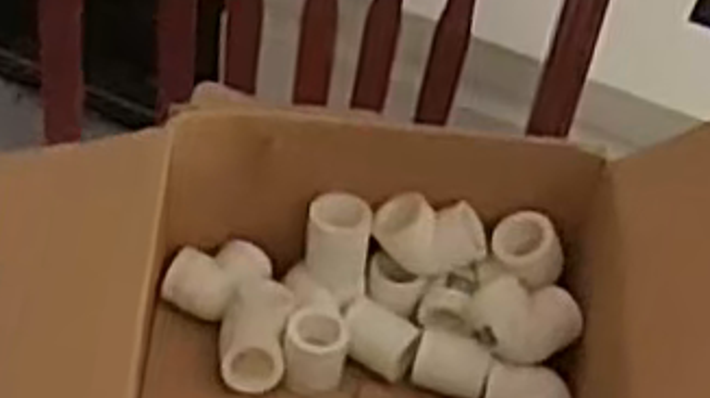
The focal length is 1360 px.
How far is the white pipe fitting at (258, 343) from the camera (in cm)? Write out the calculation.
Opposite edges: (266, 279), (243, 394)
Real span ≈ 6.4 cm
Apparent span = √((266 − 243)² + (394 − 279)²) = 117 px
Distance = focal length × real span ÷ apparent span = 1360 × 6.4 ÷ 117 = 74.4 cm
